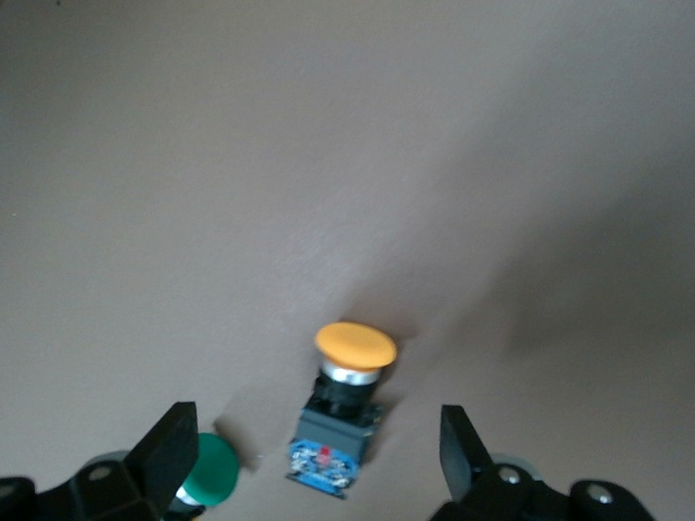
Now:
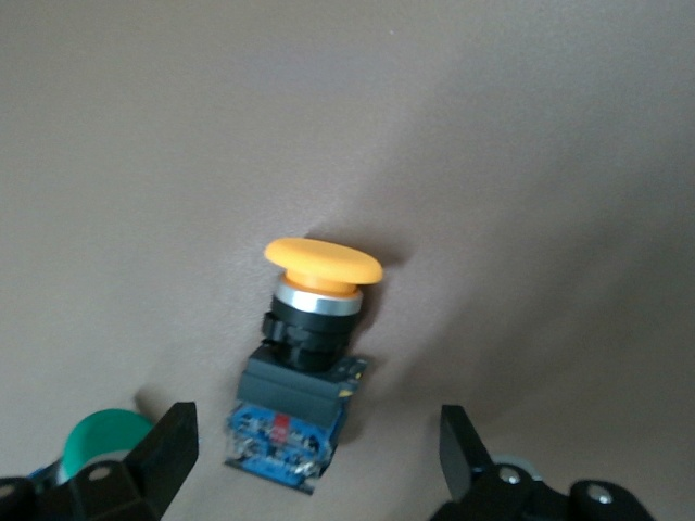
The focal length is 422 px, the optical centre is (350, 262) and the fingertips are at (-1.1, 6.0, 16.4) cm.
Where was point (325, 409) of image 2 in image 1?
[354, 444]
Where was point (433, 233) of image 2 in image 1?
[435, 314]
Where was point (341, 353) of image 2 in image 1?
[366, 404]
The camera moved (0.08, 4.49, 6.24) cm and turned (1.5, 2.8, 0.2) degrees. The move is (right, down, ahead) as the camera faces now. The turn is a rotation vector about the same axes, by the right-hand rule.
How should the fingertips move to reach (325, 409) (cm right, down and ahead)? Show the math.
Same point in image 1: (354, 444)
Lens distortion: small
With the camera's turn undone = (354, 444) rotated by (-1.5, -2.8, -0.2) degrees = (334, 457)
Disparity in y = 457 - 409 = 48 px
Pixels from centre = 457 - 262 = 195 px
Depth = (focal length * move down - pixels from centre * move ahead) / disparity = (422 * 4.49 - 195 * 6.24) / 48 = (1894.78 - 1216.8) / 48 = 677.98 / 48 = 14.1 cm
Right of the camera = (x - centre x) * depth / focal length = (325 - 350) * 14.1 / 422 = -0.8 cm
Down from the camera = (y - centre y) * depth / focal length = (409 - 262) * 14.1 / 422 = 4.9 cm
Offset = (right, down, depth) - fingertips = (-0.8, 4.9, 14.1) - (-1.1, 6.0, 16.4) = (0.3, -1.1, -2.3) cm
If I closed now, would that point be between the fingertips? maybe
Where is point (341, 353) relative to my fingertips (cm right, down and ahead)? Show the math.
Same point in image 1: (366, 404)
Lens distortion: small
With the camera's turn undone = (366, 404) rotated by (-1.5, -2.8, -0.2) degrees = (346, 416)
Disparity in y = 416 - 353 = 63 px
Pixels from centre = 416 - 262 = 154 px
Depth = (focal length * move down - pixels from centre * move ahead) / disparity = (422 * 4.49 - 154 * 6.24) / 63 = (1894.78 - 960.96) / 63 = 933.82 / 63 = 14.8 cm
Right of the camera = (x - centre x) * depth / focal length = (341 - 350) * 14.8 / 422 = -0.3 cm
Down from the camera = (y - centre y) * depth / focal length = (353 - 262) * 14.8 / 422 = 3.2 cm
Offset = (right, down, depth) - fingertips = (-0.3, 3.2, 14.8) - (-1.1, 6.0, 16.4) = (0.8, -2.8, -1.6) cm
If I closed now, would that point be between the fingertips? no
